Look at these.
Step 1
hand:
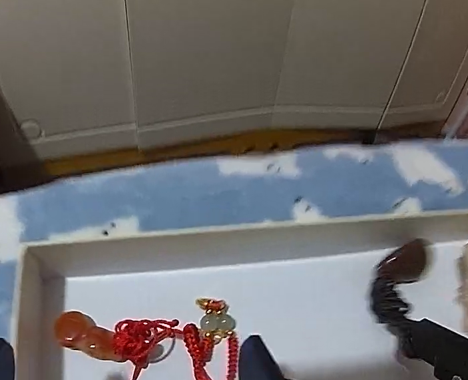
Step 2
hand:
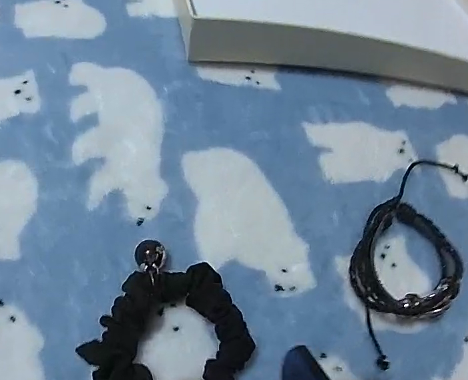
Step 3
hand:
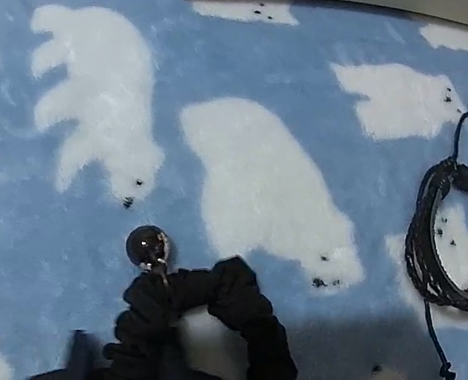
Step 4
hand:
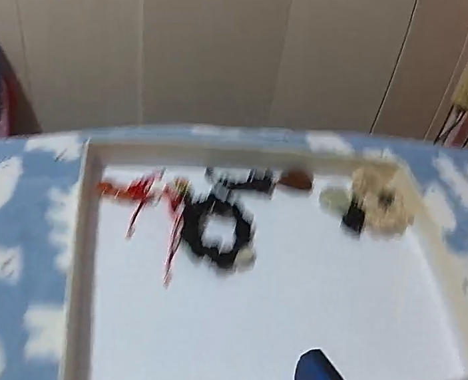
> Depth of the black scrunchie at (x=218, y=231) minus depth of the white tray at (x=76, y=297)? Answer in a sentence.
My estimate is 3.5 in.
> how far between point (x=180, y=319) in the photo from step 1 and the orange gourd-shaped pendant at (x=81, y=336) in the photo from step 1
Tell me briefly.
roughly 1.9 in
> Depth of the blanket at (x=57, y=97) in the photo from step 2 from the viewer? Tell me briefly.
8.1 in from the camera.
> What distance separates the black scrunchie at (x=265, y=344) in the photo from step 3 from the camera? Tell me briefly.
4.6 in, roughly.
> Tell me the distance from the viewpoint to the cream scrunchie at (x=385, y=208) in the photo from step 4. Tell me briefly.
Roughly 15.4 in.
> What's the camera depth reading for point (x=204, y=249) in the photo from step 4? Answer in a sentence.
I'd estimate 12.4 in.
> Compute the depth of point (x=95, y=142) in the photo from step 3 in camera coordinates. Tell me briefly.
5.5 in from the camera.
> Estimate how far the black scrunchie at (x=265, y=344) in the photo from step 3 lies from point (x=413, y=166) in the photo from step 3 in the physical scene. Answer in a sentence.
That's roughly 4.0 in.
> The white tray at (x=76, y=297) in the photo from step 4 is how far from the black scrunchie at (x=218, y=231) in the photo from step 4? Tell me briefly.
Roughly 5.3 in in a straight line.
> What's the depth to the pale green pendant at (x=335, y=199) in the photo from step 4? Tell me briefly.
Looks like 15.5 in.
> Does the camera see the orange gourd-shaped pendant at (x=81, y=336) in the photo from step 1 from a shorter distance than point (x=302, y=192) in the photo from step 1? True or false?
true
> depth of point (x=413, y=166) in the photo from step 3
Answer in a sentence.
I'd estimate 6.5 in.
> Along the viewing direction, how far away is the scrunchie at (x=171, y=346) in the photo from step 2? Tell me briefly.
Close to 6.3 in.
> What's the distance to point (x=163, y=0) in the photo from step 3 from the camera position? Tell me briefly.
Roughly 6.9 in.
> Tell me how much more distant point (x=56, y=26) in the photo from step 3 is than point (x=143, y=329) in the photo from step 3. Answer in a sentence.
Point (x=56, y=26) in the photo from step 3 is farther by 2.0 in.
